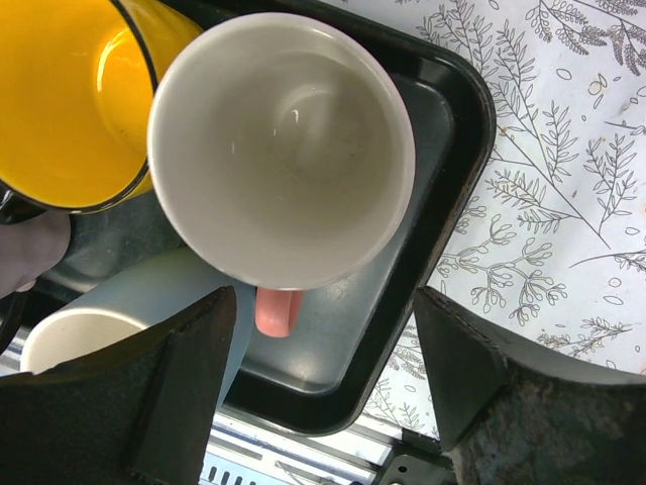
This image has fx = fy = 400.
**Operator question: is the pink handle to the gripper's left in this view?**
yes

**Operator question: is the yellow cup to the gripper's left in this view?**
yes

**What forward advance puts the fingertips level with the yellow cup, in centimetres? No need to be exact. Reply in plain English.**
For the fingertips to be even with the yellow cup, the arm must advance 12 cm.

